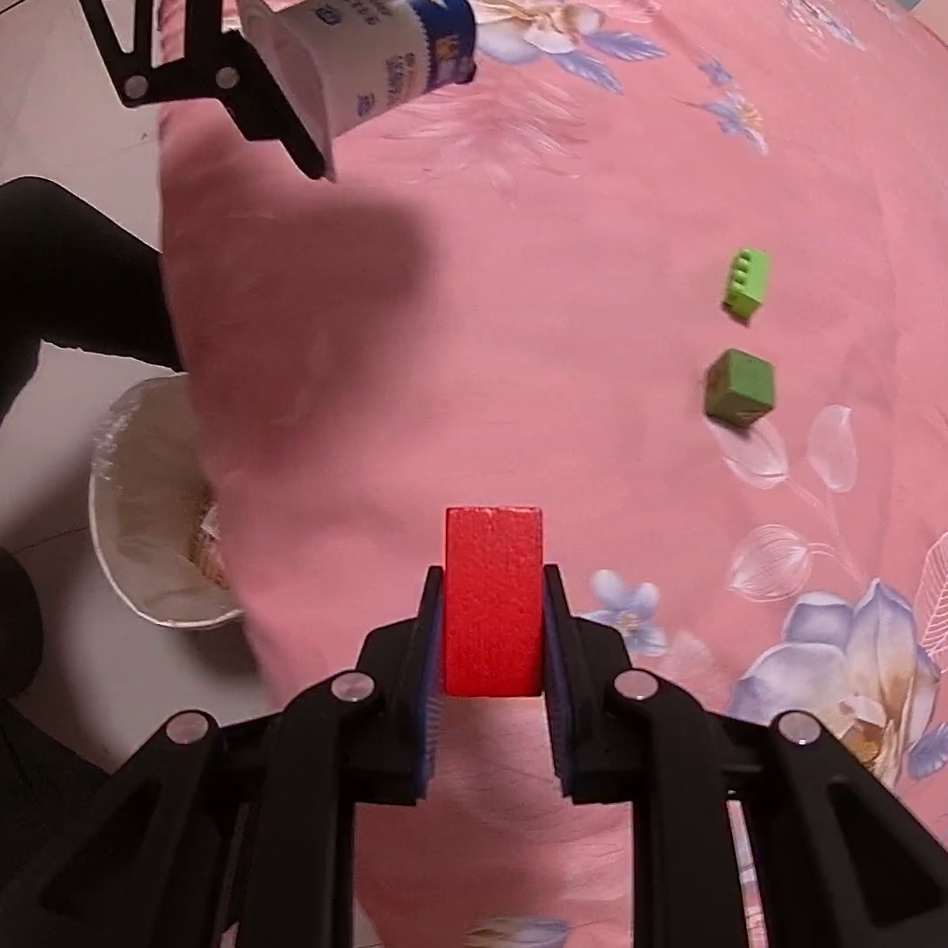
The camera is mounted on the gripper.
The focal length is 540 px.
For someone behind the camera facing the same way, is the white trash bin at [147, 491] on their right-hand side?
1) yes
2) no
2)
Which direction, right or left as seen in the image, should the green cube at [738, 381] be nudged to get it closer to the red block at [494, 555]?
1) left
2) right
1)
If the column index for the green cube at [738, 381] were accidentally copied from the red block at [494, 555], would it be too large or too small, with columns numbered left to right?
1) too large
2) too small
2)
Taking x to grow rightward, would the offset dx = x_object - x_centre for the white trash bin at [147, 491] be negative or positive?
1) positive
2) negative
2)
